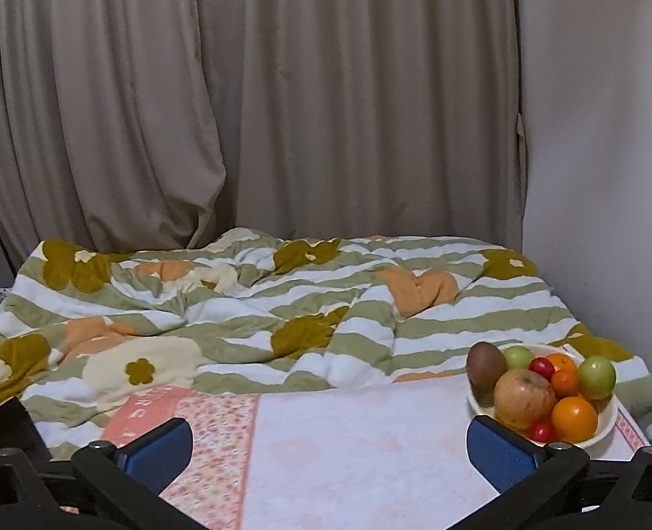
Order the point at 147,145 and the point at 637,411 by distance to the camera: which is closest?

point at 637,411

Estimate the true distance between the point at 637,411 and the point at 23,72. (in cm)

208.7

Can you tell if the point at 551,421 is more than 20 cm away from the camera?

yes

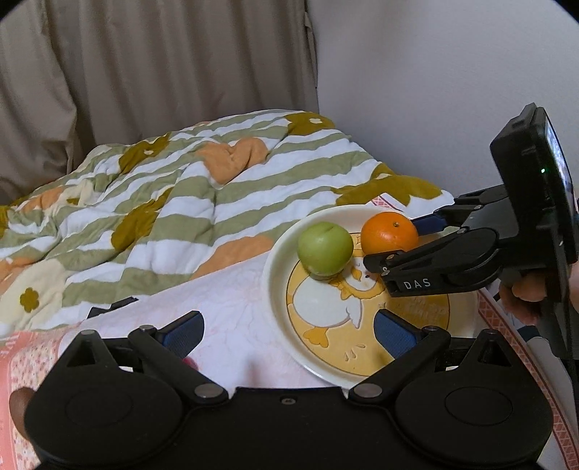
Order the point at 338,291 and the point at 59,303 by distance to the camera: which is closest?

point at 338,291

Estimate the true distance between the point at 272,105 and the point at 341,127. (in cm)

41.9

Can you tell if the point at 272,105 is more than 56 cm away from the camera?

yes

